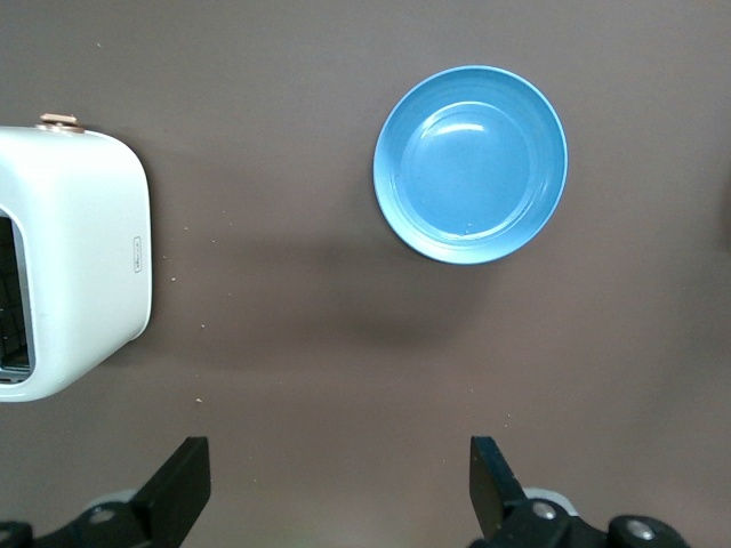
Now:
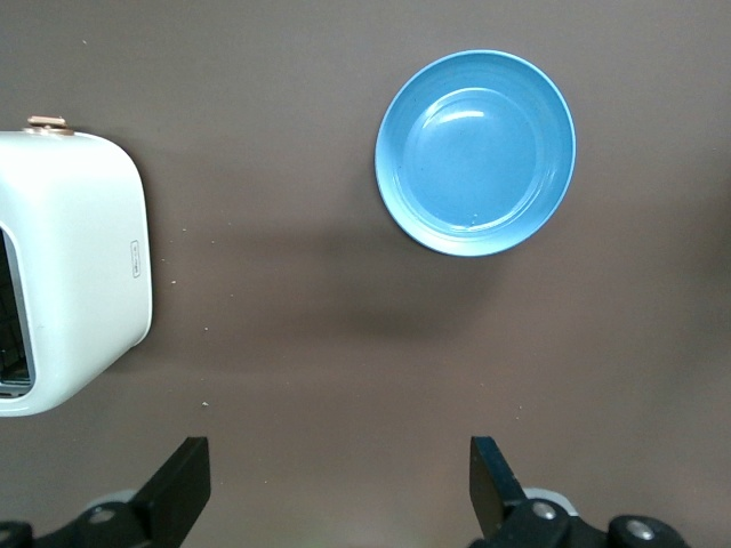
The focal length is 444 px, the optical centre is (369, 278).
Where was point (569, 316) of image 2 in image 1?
[559, 327]
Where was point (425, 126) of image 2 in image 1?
[423, 136]
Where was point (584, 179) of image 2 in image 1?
[576, 193]
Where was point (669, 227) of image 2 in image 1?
[658, 243]
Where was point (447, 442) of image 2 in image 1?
[436, 447]
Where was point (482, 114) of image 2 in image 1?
[478, 127]
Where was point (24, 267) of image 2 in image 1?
[30, 257]
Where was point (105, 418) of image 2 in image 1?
[100, 411]
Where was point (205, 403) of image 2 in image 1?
[198, 400]
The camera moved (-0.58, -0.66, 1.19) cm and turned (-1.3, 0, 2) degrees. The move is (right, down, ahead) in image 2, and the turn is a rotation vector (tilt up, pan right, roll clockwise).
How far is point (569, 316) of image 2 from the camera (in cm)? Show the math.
In image 1: (559, 327)
Lens distortion: small
Without the rotation = (559, 327) rotated by (1.3, 0, -2) degrees = (560, 310)
Shift in x = 560 − 569 = -9 px, too small to triangulate
Depth by eye ≈ 51.4 cm
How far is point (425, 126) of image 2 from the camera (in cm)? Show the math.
In image 1: (423, 136)
Lens distortion: small
Without the rotation = (423, 136) rotated by (1.3, 0, -2) degrees = (418, 123)
Shift in x = 418 − 425 = -7 px, too small to triangulate
Depth by eye ≈ 44.3 cm
